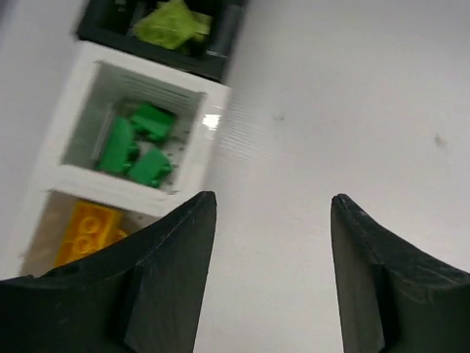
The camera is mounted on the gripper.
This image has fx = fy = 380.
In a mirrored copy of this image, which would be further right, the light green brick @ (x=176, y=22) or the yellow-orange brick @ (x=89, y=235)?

The yellow-orange brick.

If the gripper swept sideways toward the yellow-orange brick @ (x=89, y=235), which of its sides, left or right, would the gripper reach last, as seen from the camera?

Left.

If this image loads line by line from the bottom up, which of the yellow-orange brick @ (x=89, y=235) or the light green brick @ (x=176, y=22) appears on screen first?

The yellow-orange brick.

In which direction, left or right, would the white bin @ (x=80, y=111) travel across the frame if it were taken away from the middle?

Left.

